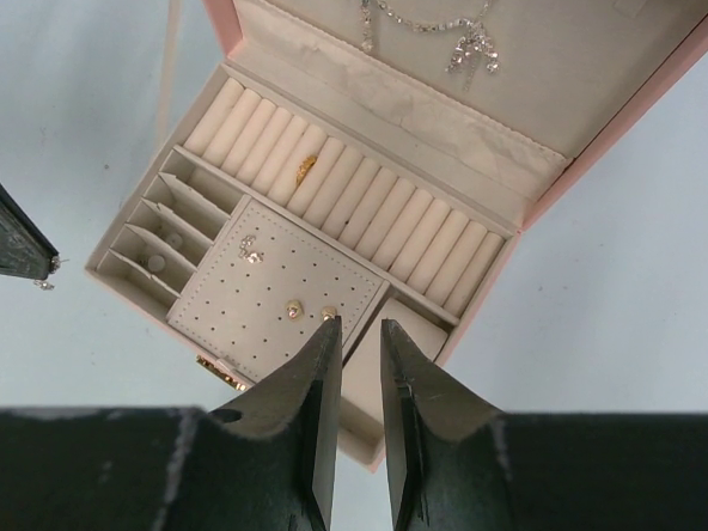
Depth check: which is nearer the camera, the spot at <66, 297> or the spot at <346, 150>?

the spot at <346, 150>

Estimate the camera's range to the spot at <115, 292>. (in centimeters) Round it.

approx. 30 cm

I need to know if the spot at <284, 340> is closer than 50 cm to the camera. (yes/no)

yes

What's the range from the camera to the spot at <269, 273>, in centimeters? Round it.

approx. 30 cm

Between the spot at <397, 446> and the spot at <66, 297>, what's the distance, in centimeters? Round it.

approx. 39 cm

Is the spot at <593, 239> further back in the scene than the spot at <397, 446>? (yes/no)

yes

